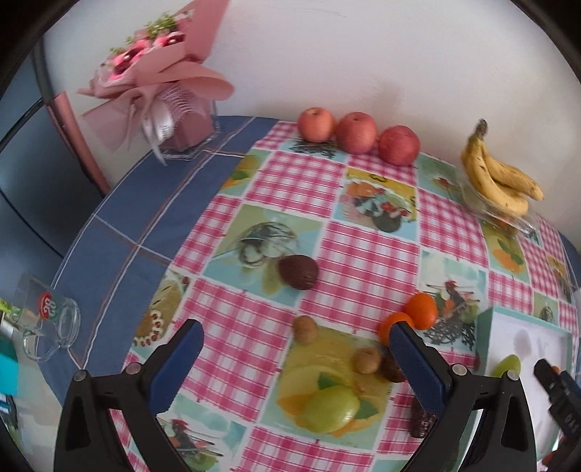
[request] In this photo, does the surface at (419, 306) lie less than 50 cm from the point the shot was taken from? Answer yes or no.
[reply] Yes
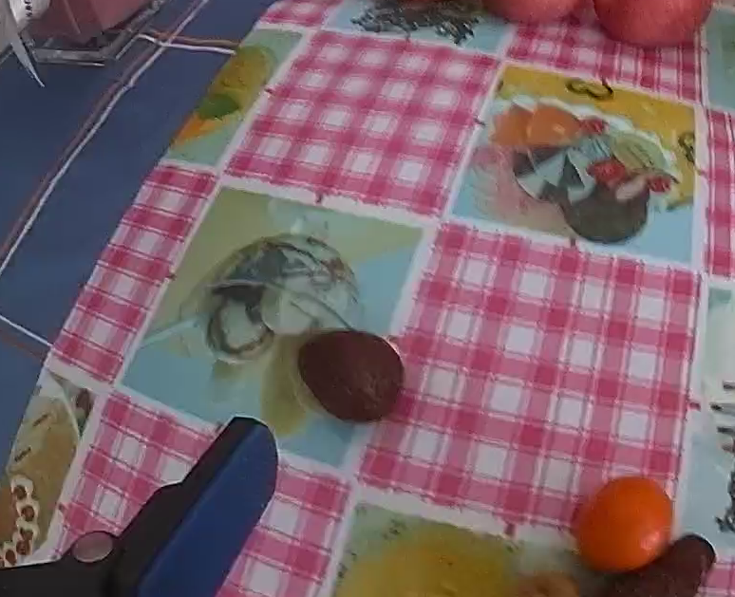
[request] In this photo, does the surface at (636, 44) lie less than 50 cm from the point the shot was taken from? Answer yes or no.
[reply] Yes
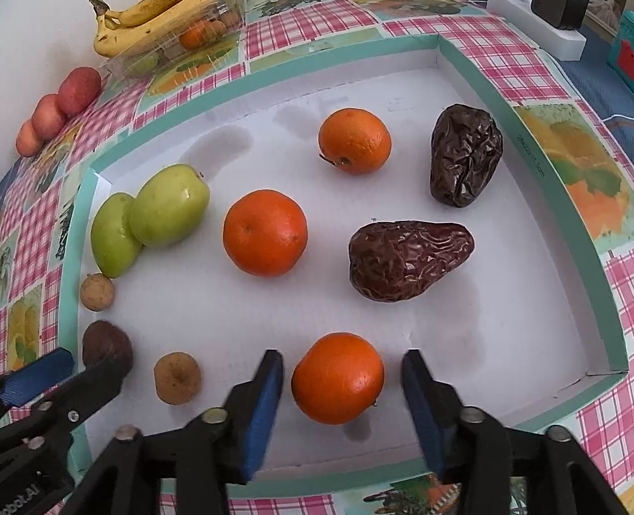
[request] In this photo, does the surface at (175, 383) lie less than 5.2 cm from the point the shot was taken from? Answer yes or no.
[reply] No
